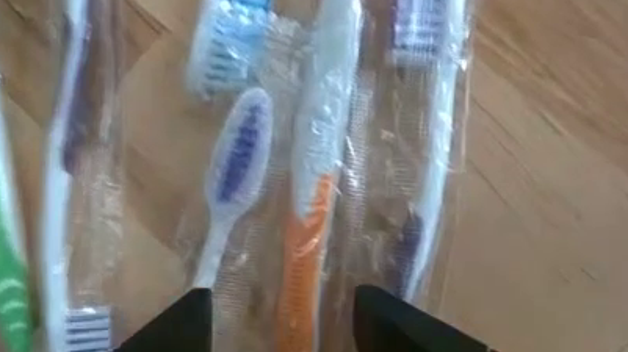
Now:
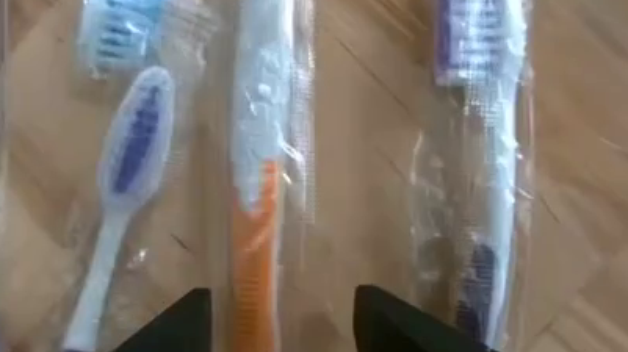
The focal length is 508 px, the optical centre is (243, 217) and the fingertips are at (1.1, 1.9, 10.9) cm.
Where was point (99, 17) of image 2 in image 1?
[207, 45]
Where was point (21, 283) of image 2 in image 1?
[137, 284]
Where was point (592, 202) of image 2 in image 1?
out of view
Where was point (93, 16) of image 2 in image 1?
[201, 44]
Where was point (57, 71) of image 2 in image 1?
[167, 94]
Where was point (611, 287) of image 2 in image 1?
out of view
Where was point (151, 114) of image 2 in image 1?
[251, 131]
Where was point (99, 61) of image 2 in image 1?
[206, 85]
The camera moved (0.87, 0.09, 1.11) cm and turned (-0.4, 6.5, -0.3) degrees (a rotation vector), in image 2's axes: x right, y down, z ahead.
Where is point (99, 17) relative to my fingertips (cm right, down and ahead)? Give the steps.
Same point in image 1: (207, 45)
Lens distortion: small
Without the rotation = (207, 45) rotated by (0.4, -6.5, 0.3) degrees = (149, 38)
Disparity in x = 149 - 99 = 50 px
Pixels from centre = 149 - 243 = -94 px
Depth = (focal length * move right - pixels from centre * move ahead) / disparity = (508 * 0.87 - (-94) * 1.11) / 50 = (441.96 - (-104.34)) / 50 = 546.3 / 50 = 10.9 cm
Right of the camera = (x - centre x) * depth / focal length = (99 - 243) * 10.9 / 508 = -3.1 cm
Down from the camera = (y - centre y) * depth / focal length = (17 - 217) * 10.9 / 508 = -4.3 cm
Offset = (right, down, depth) - fingertips = (-3.1, -4.3, 10.9) - (1.1, 1.9, 10.9) = (-4.2, -6.2, 0.0) cm
Between the fingers? no
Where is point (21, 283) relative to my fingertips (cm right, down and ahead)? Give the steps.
Same point in image 1: (137, 284)
Lens distortion: small
Without the rotation = (137, 284) rotated by (0.4, -6.5, 0.3) degrees = (75, 282)
Disparity in x = 75 - 21 = 54 px
Pixels from centre = 75 - 243 = -168 px
Depth = (focal length * move right - pixels from centre * move ahead) / disparity = (508 * 0.87 - (-168) * 1.11) / 54 = (441.96 - (-186.48)) / 54 = 628.44 / 54 = 11.6 cm
Right of the camera = (x - centre x) * depth / focal length = (21 - 243) * 11.6 / 508 = -5.1 cm
Down from the camera = (y - centre y) * depth / focal length = (283 - 217) * 11.6 / 508 = 1.5 cm
Offset = (right, down, depth) - fingertips = (-5.1, 1.5, 11.6) - (1.1, 1.9, 10.9) = (-6.2, -0.4, 0.7) cm
Between the fingers? no
